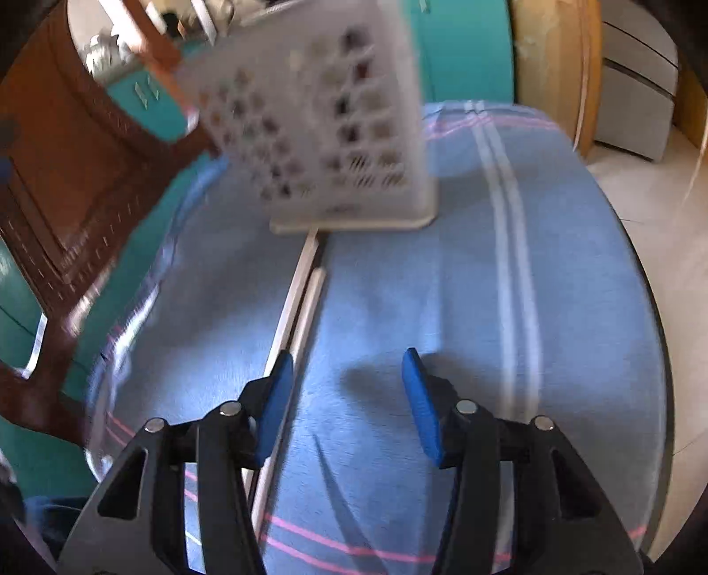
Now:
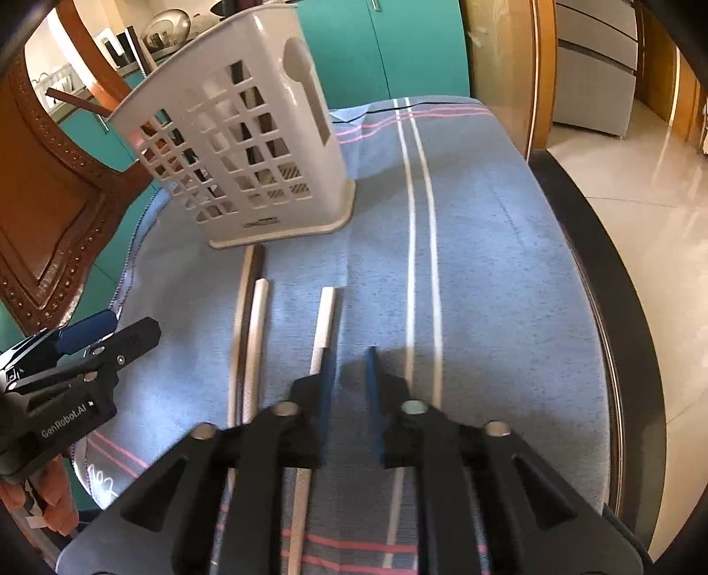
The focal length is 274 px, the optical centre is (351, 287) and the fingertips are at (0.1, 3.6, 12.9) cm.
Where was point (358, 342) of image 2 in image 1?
[448, 347]
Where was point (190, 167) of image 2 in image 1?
[268, 139]
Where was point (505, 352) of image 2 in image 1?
[595, 368]
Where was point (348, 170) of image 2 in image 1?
[430, 168]
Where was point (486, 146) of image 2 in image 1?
[563, 163]
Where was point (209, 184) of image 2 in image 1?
[285, 161]
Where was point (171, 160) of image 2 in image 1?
[245, 129]
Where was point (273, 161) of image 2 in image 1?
[373, 143]
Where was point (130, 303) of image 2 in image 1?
[169, 282]
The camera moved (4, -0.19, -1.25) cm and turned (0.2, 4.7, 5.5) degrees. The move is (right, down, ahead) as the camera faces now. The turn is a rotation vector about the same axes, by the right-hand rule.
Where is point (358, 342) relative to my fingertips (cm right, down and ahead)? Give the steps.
Match in image 1: (448, 347)
Lens distortion: too large to triangulate
Depth ≈ 14.2 cm
Right of the camera = (x - centre x) × depth / focal length = (358 - 351) × 14.2 / 274 = 0.4 cm
Down from the camera = (y - centre y) × depth / focal length = (342 - 287) × 14.2 / 274 = 2.9 cm
From the fingertips = (right, down, depth) - fingertips = (0.4, 2.9, 14.2) - (0.1, 3.6, 12.9) = (0.3, -0.7, 1.3) cm
Between the fingers? maybe
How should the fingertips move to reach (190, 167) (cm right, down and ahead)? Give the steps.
Match in image 1: (268, 139)
Lens distortion: too large to triangulate
Depth ≈ 15.3 cm
Right of the camera ≈ -11.2 cm
Down from the camera ≈ -8.4 cm
From the fingertips = (right, down, depth) - fingertips = (-11.2, -8.4, 15.3) - (0.1, 3.6, 12.9) = (-11.3, -12.0, 2.4) cm
Between the fingers? no
